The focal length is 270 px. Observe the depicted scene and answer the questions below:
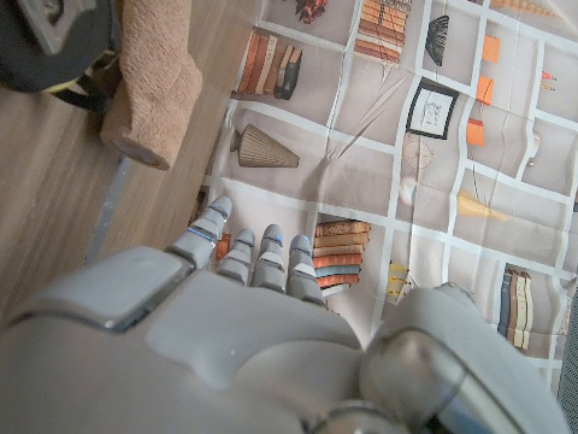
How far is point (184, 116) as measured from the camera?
21.0 centimetres

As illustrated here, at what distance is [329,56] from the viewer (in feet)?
1.84

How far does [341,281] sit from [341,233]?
0.09 meters

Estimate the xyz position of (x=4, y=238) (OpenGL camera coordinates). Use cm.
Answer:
(-15.1, -1.1, -14.6)

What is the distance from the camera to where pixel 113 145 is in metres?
0.20

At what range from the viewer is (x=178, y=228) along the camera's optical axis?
43.9 cm

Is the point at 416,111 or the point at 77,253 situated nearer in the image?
the point at 77,253

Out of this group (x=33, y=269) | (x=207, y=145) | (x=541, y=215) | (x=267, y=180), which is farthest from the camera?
(x=541, y=215)

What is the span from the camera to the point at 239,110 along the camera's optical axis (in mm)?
522

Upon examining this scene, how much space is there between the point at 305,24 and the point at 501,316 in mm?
715

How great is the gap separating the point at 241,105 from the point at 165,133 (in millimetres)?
360

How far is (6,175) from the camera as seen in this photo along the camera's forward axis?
138 mm

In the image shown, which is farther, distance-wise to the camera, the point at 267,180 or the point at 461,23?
the point at 461,23

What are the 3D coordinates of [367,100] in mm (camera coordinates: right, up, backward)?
(166, 224, -564)

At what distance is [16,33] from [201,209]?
0.41m

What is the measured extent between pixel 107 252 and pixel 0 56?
19.1 centimetres

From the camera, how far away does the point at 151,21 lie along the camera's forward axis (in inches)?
6.95

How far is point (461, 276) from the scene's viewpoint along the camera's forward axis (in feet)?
1.82

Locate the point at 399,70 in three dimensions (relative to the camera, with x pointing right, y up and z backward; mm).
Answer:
(235, 287, -573)

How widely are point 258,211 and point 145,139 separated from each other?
330 millimetres

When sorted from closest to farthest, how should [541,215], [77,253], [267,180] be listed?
[77,253], [267,180], [541,215]

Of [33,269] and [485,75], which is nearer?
[33,269]

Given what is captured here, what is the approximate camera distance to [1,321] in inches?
6.21
